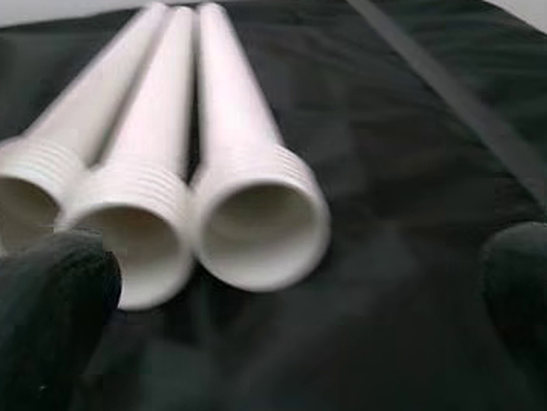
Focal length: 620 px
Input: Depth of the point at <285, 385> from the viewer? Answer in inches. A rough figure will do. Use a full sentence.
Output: The point at <285, 385> lies at roughly 8 in from the camera.
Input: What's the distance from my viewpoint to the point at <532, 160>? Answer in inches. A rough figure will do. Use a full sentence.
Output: The depth of the point at <532, 160> is 14 in.
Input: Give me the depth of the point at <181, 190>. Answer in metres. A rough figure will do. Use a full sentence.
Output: Measured from the camera, the point at <181, 190> is 0.26 m away.
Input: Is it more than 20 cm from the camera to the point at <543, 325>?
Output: no
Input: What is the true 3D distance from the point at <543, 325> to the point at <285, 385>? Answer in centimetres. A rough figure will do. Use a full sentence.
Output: Measured point to point, the point at <543, 325> and the point at <285, 385> are 14 cm apart.
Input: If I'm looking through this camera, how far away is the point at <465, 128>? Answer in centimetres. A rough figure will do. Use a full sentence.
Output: Seen from the camera, the point at <465, 128> lies at a depth of 39 cm.
